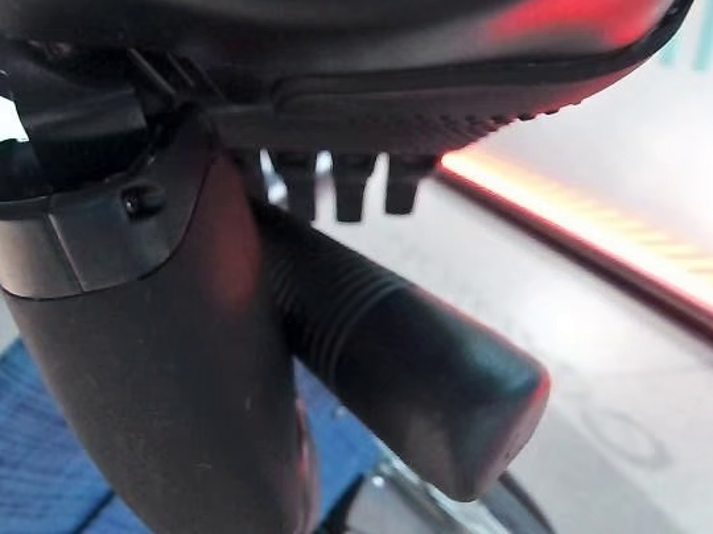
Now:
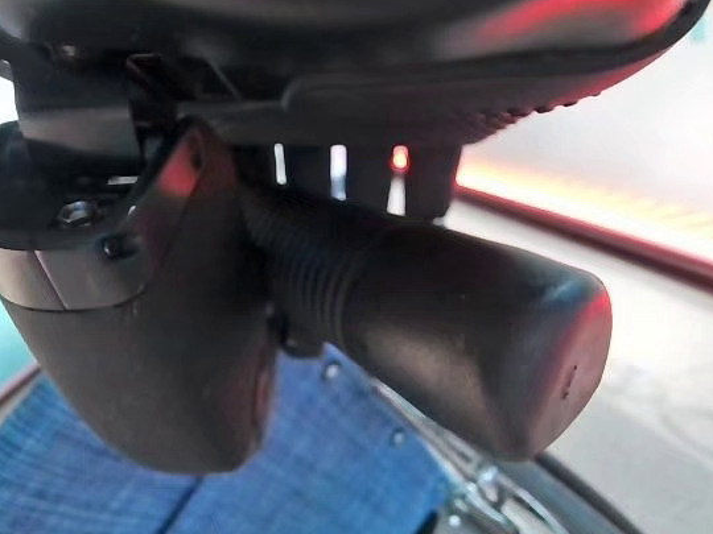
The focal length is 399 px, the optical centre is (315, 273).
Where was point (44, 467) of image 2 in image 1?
[5, 436]
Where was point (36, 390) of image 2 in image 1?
[1, 364]
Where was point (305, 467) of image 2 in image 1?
hidden
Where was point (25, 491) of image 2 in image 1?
out of view
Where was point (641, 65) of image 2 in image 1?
on the gripper
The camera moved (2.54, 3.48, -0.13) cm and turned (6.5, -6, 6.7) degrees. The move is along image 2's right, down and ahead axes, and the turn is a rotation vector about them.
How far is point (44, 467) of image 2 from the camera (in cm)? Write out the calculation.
Match in image 1: (5, 436)
Lens distortion: small
Without the rotation = (5, 436) rotated by (-6.5, 6, -6.7) degrees = (75, 511)
Shift in y = 511 - 467 = 44 px
Pixels from centre = 511 - 273 = 238 px
Depth = (focal length * move down - pixels from centre * move ahead) / shift = (399 * 3.48 - 238 * (-0.13)) / 44 = (1388.52 - (-30.94)) / 44 = 1419.46 / 44 = 32.3 cm
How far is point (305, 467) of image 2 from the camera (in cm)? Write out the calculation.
Match in image 1: hidden, so can't triangulate
Depth ~ 48.1 cm
